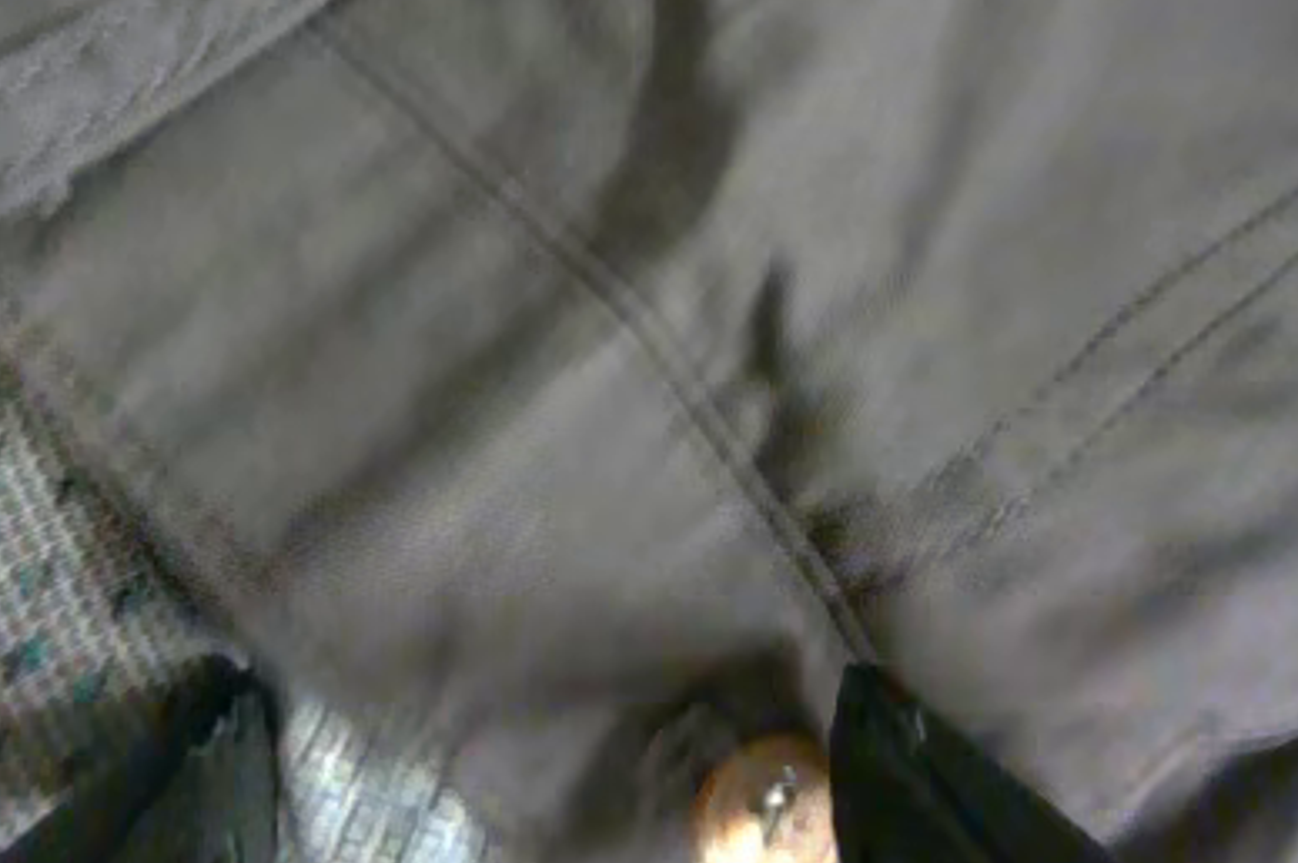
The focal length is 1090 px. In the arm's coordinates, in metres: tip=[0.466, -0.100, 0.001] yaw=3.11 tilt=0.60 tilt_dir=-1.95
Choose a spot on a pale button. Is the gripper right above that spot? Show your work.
Pale button: at (767, 844)
Where the gripper would land: (530, 707)
Gap right in the picture ≈ 0.020 m
Gap up in the picture ≈ -0.011 m
Picture right, in the arm's axes = (cos(yaw), sin(yaw)) = (cos(3.11), sin(3.11)) = (-1.000, 0.032)
Picture up, in the arm's axes = (-sin(yaw), cos(yaw)) = (-0.032, -1.000)
Move = gap right · picture right + gap up · picture up = 0.020 · (-1.000, 0.032) + (-0.011) · (-0.032, -1.000) = (-0.020, 0.012) m
Target = tip + move = (0.466, -0.100) + (-0.020, 0.012) = (0.446, -0.088) m
Length of the move = √((-0.020)² + 0.012²) = 0.023 m
Lined up (within 0.02 m)? 0.023 ≥ 0.02, so no
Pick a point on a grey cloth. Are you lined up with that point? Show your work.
Grey cloth: at (894, 242)
Where the gripper would land: (530, 707)
Gap right in the picture ≈ 0.041 m
Gap up in the picture ≈ 0.047 m
Picture right, in the arm's axes = (cos(yaw), sin(yaw)) = (cos(3.11), sin(3.11)) = (-1.000, 0.032)
Picture up, in the arm's axes = (-sin(yaw), cos(yaw)) = (-0.032, -1.000)
Move = gap right · picture right + gap up · picture up = 0.041 · (-1.000, 0.032) + 0.047 · (-0.032, -1.000) = (-0.043, -0.046) m
Target = tip + move = (0.466, -0.100) + (-0.043, -0.046) = (0.423, -0.146) m
Length of the move = √((-0.043)² + (-0.046)²) = 0.063 m
Lined up (within 0.02 m)? 0.063 ≥ 0.02, so no
